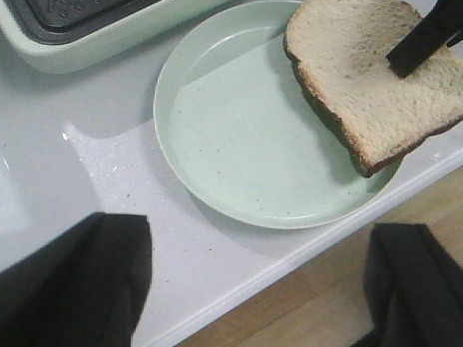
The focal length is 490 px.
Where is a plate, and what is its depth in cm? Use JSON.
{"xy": [241, 138], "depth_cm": 35.4}
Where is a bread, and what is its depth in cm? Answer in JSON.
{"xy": [341, 33], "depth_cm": 35.8}
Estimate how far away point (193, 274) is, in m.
0.316
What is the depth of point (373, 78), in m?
0.341
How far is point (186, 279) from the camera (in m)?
0.315
